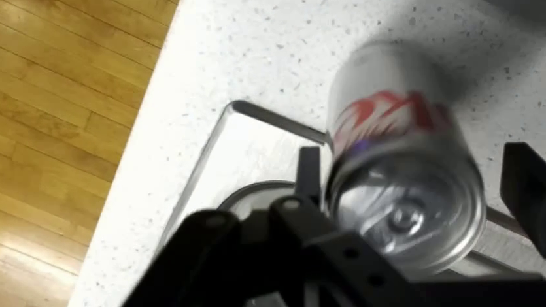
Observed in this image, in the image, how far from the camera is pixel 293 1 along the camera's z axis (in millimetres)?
235

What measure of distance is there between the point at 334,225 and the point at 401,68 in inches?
4.29

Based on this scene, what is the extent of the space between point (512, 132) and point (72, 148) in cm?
127.1

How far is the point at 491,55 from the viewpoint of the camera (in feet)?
0.760

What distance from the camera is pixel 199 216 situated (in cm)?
12.1

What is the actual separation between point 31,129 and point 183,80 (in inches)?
47.66

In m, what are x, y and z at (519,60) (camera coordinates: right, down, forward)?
(0.126, -0.048, 0.230)

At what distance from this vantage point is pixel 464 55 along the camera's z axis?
0.766ft

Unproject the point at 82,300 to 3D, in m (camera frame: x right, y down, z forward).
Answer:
(-0.125, 0.097, 0.343)

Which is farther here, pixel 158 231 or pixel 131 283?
pixel 131 283

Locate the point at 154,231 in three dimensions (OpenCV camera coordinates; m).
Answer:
(-0.072, 0.048, 0.309)

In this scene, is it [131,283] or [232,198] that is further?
[131,283]

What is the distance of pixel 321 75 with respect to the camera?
250 millimetres

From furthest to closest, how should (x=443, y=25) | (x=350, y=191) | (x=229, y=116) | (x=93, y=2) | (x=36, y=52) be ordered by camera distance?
(x=36, y=52)
(x=93, y=2)
(x=229, y=116)
(x=443, y=25)
(x=350, y=191)

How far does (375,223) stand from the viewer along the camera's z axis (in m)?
0.147

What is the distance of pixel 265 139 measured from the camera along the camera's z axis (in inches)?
10.59

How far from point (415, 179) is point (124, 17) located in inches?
44.73

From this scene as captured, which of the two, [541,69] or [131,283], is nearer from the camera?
[541,69]

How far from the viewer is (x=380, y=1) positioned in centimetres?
22.9

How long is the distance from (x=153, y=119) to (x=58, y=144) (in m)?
1.169

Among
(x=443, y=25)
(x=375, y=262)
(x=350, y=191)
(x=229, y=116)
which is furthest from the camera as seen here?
(x=229, y=116)

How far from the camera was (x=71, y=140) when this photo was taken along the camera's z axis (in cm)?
132.5

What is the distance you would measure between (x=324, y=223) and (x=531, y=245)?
8.71 inches
